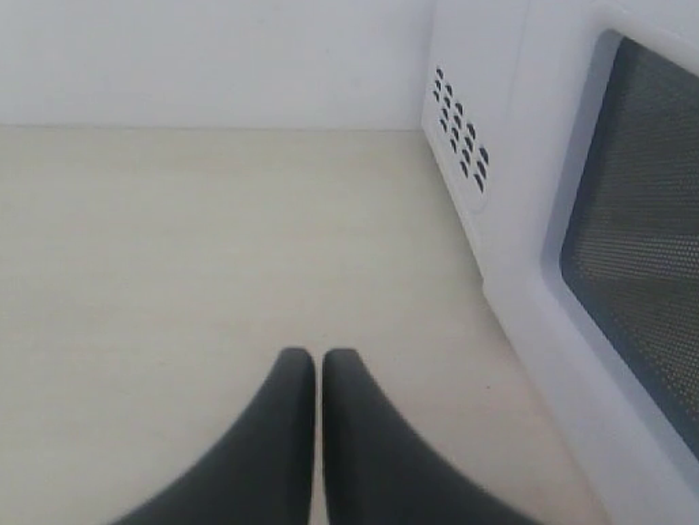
1. Estimate the camera's range to the point at 585,80. Tell me briefly.
Roughly 315 mm.
2. Looking at this photo, what's the depth of the point at 36,384? Tell me briefly.
The point at 36,384 sits about 367 mm away.
3. What's farther from the viewpoint: the point at 116,226 or the point at 696,391? Tell me briefly.
The point at 116,226 is more distant.
4. Estimate the camera's range to the point at 529,241. Tell me briefly.
Its depth is about 383 mm.
5. How far is the point at 44,348 from me, looking through this camera? Tell me briefly.
Roughly 389 mm from the viewpoint.
6. Where along the depth axis is the point at 634,75, counting from the camera? Tell me briefly.
About 278 mm.
